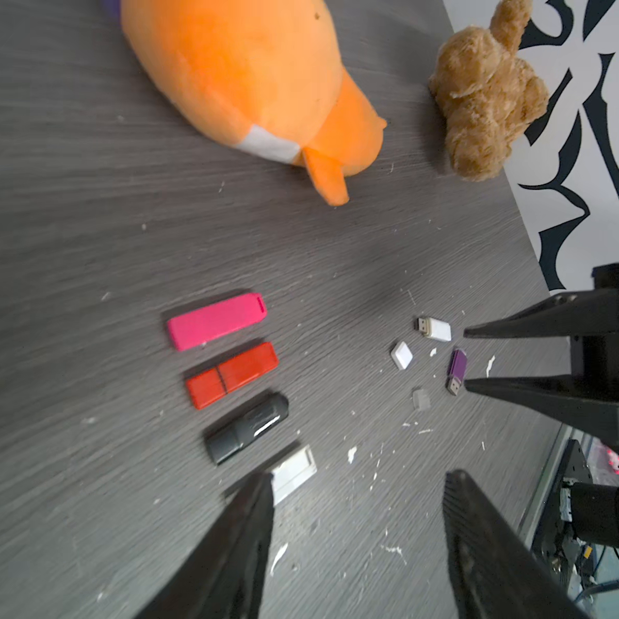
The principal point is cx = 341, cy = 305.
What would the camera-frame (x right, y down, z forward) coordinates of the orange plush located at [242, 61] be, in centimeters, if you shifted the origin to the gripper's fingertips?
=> (-5.5, -15.9, 7.4)
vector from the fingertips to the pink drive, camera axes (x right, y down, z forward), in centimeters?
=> (-8.5, -3.7, 10.5)
